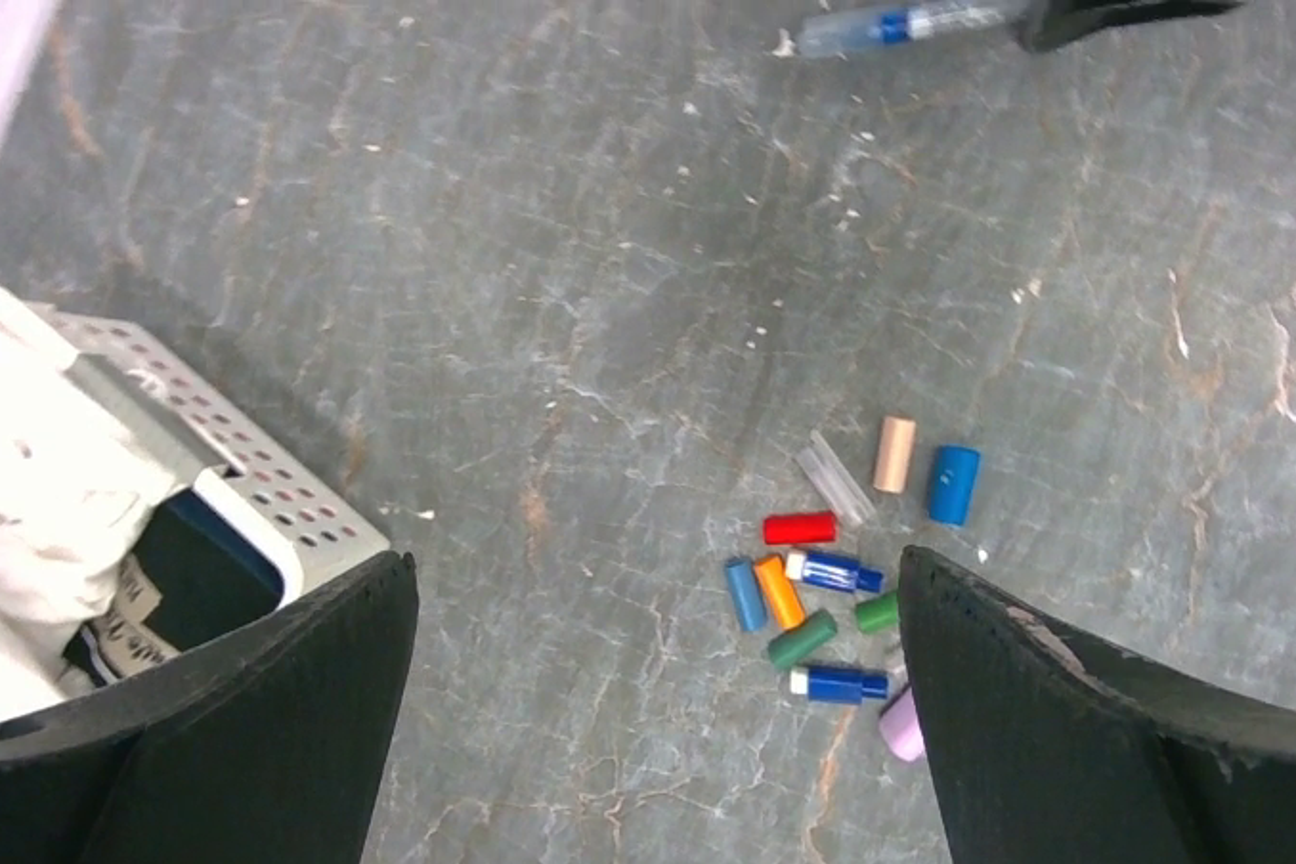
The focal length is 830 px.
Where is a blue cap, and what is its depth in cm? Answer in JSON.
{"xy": [952, 478], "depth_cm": 32.9}
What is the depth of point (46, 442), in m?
0.343
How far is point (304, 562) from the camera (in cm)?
34.1
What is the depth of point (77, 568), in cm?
35.7
